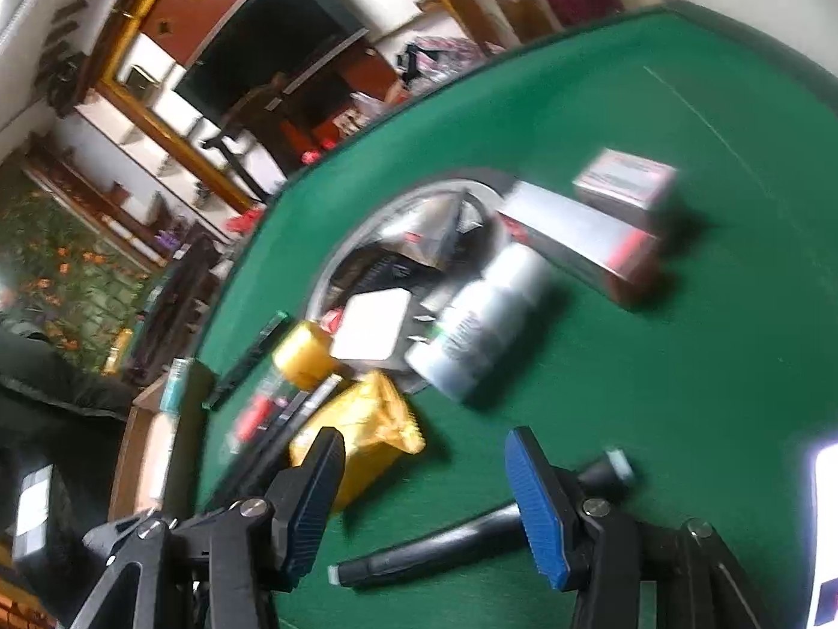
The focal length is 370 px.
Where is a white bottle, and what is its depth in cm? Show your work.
Position in the image: (483, 319)
Endpoints: (430, 382), (537, 253)
Size in pixels = sqrt((537 - 430)^2 + (382 - 253)^2) = 168 px
True size: about 7.4 cm
Depth = focal length * true size / size in pixels = 370 * 7.4 / 168 = 16.3 cm
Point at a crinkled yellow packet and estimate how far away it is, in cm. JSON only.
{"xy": [376, 425], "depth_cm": 17.3}
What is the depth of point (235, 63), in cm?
151.1
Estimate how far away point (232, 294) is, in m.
0.52
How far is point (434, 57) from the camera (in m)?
1.29
